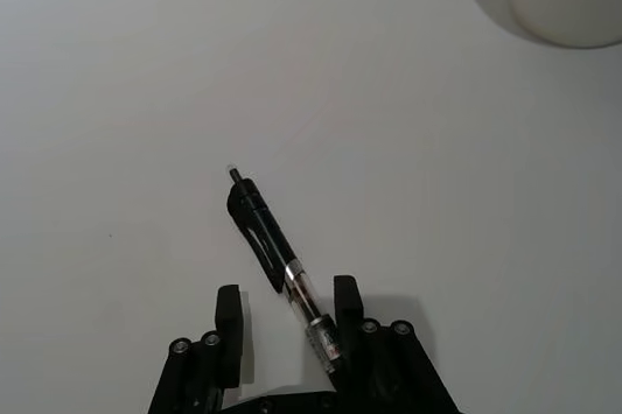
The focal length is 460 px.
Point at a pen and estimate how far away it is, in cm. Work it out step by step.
Pixel: (250, 212)
Opposite edges: (272, 285), (302, 268)
Apparent span = sqrt((302 - 272)**2 + (285 - 268)**2) = 34 px
Actual span ~ 1.3 cm
Distance = focal length * actual span / apparent span = 460 * 1.3 / 34 = 17.6 cm
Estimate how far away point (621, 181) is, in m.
0.176
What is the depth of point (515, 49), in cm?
21.0
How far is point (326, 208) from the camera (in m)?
0.192
